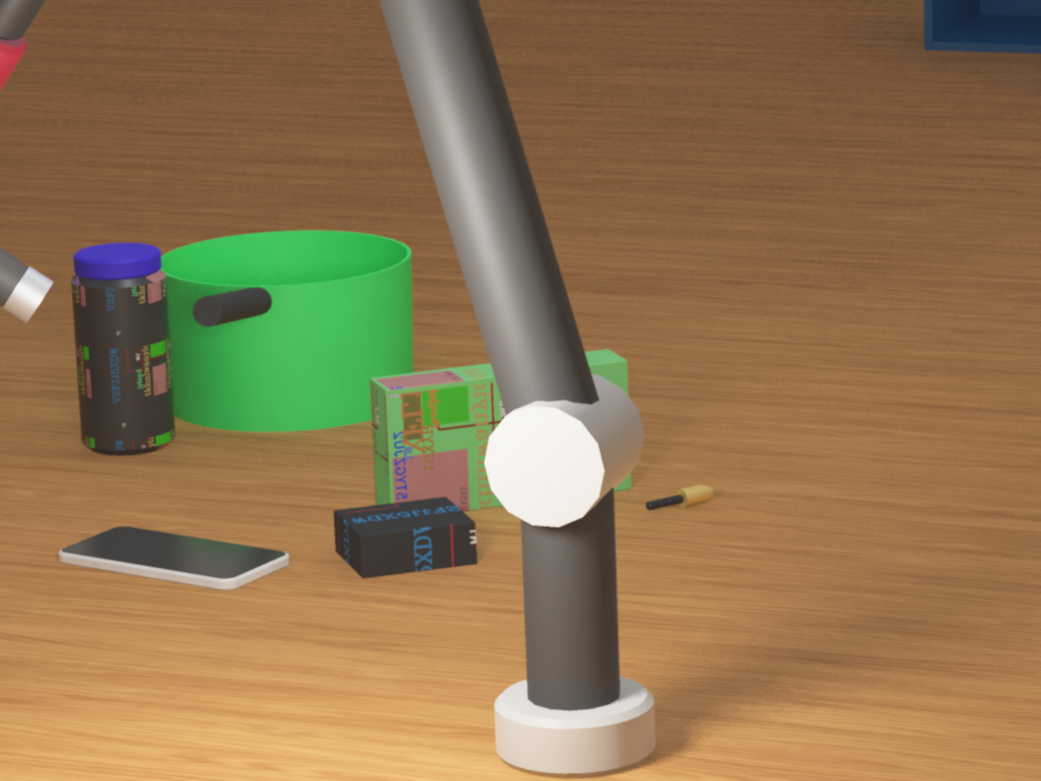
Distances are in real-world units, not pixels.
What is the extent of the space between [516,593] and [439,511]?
0.112 meters

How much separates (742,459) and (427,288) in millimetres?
646

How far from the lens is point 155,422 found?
299.2 centimetres

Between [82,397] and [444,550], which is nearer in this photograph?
[444,550]

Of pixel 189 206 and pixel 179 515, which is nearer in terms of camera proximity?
pixel 179 515

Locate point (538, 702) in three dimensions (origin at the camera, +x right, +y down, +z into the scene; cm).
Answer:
(1.0, 18.0, 229.4)

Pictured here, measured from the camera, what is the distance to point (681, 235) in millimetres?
3678

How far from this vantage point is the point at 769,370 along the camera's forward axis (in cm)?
317.8

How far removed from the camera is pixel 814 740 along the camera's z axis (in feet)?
7.626

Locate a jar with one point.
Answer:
(122, 349)

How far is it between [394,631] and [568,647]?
0.300m

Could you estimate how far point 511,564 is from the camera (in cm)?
268.8

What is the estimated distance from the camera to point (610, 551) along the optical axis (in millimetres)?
2276

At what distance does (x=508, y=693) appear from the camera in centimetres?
231.8

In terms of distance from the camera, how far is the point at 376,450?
281.4 cm

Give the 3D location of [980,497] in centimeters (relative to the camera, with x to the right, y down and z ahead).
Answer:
(32.5, 7.6, 280.4)

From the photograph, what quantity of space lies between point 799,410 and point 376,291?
337 mm

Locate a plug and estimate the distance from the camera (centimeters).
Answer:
[684, 497], 280.2 centimeters
